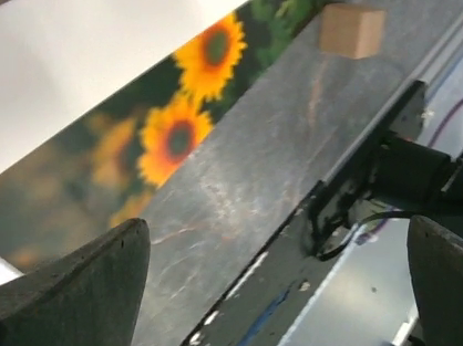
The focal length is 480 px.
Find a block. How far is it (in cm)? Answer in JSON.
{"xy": [355, 22], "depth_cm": 29.5}
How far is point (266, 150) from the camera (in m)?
0.309
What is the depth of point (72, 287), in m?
0.093
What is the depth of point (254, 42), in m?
0.259
